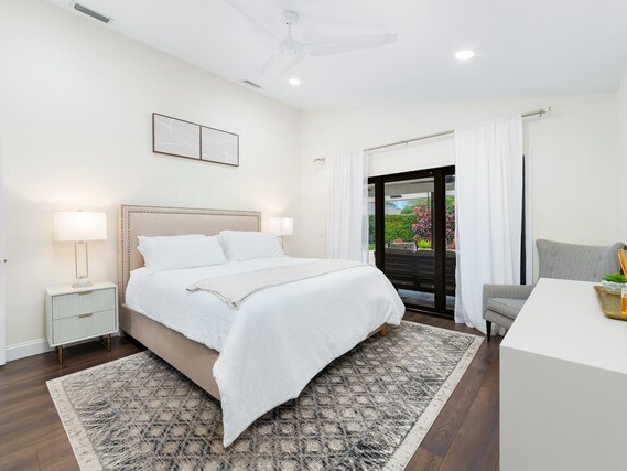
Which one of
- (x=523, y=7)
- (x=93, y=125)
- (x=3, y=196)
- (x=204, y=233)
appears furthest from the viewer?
(x=204, y=233)

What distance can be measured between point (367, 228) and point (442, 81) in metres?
2.08

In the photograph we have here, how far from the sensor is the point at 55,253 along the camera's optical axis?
293cm

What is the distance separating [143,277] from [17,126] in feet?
5.58

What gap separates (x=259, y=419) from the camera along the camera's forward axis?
1.90m

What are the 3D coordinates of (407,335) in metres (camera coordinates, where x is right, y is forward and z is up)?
(0.99, 3.35, -1.06)

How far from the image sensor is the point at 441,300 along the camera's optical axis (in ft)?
13.5

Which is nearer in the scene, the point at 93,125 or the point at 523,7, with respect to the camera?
the point at 523,7

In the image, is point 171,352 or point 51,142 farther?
point 51,142

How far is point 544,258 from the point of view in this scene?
10.8 feet

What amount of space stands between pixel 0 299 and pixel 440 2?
163 inches

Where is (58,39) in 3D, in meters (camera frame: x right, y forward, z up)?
(-2.40, 2.90, 1.85)

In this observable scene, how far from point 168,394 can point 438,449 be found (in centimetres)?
174

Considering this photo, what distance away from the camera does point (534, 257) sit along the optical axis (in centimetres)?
350

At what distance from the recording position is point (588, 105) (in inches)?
126

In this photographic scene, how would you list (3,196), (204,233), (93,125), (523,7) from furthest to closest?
(204,233) → (93,125) → (3,196) → (523,7)

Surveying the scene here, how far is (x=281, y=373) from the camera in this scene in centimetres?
192

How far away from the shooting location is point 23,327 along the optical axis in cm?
277

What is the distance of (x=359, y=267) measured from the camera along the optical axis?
316cm

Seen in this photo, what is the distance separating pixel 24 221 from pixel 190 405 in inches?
89.8

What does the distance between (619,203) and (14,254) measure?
5522mm

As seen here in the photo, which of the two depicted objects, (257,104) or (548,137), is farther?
(257,104)

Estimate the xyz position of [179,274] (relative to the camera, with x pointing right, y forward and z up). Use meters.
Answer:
(-1.20, 2.77, -0.35)
